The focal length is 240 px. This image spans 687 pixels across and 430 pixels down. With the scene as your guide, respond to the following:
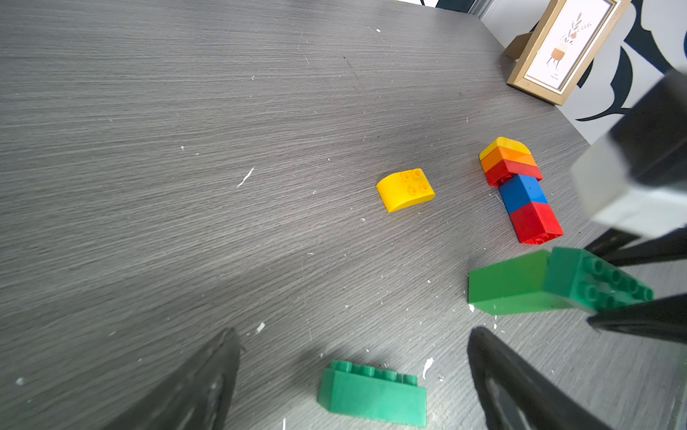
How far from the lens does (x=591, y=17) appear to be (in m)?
0.477

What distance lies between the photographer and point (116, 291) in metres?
0.150

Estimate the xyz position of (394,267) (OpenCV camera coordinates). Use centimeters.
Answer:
(4.1, 5.3, 22.3)

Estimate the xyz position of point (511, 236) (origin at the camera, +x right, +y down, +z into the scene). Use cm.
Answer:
(19.9, 3.4, 29.8)

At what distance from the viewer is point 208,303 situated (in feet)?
0.535

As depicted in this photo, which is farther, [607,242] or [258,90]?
[258,90]

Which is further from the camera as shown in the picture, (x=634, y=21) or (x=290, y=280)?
(x=634, y=21)

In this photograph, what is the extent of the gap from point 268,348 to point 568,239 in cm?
40.1

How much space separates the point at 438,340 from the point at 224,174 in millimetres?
227

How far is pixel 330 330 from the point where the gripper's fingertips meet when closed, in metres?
0.094

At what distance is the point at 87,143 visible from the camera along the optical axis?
0.601 ft

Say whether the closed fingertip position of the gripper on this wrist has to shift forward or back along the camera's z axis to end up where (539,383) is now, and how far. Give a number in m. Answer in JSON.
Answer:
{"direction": "back", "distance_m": 0.029}

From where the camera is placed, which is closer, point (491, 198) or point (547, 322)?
point (547, 322)

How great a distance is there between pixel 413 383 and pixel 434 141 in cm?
27.3

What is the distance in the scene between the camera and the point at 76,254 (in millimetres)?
151

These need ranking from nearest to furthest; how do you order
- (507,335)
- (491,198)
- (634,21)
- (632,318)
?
(632,318) < (507,335) < (491,198) < (634,21)

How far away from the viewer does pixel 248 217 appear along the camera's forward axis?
0.652 ft

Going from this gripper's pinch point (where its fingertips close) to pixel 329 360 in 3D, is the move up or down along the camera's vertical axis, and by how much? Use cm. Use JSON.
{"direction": "down", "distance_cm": 5.2}

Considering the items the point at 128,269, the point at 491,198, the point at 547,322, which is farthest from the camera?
the point at 491,198

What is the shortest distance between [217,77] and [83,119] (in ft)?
0.377

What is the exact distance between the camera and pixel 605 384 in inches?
9.63

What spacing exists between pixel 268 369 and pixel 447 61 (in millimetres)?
534

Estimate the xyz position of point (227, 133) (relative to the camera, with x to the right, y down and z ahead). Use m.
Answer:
(-0.116, -0.066, 0.229)

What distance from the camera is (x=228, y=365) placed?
8.9cm

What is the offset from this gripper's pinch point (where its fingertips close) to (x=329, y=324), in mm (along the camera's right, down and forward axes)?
(-16, 33, 87)

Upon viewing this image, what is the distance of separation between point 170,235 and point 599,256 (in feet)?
1.001

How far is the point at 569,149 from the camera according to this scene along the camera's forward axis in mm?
474
